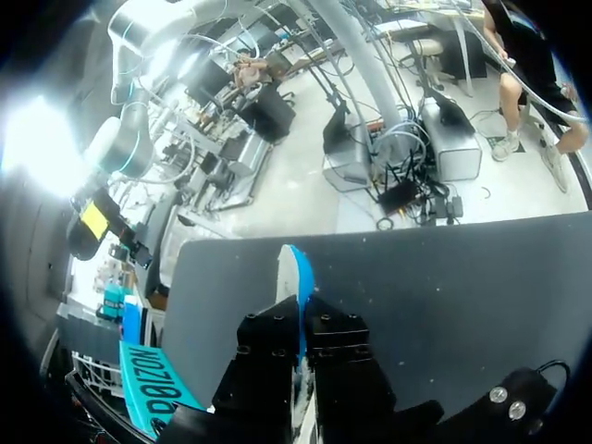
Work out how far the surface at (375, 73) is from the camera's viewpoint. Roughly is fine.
about 53 cm
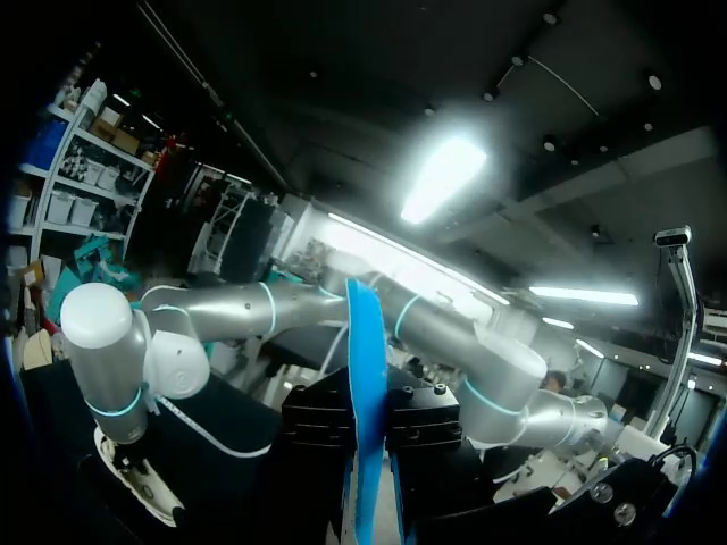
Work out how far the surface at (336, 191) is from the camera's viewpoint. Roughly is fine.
about 552 cm
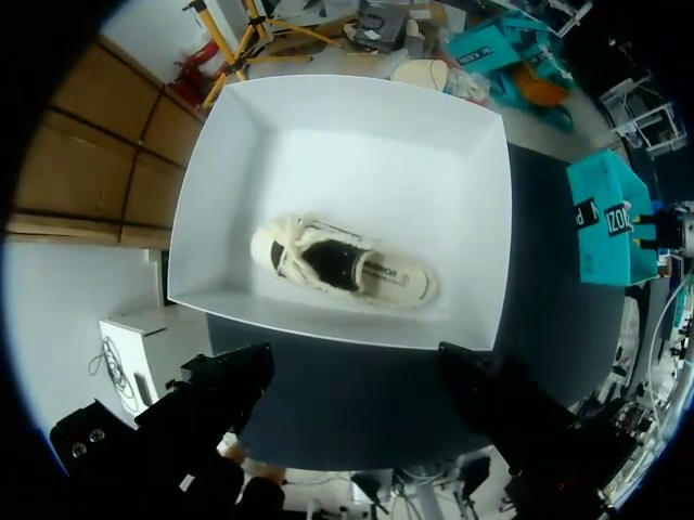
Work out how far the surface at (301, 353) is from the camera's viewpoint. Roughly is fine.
about 34 cm
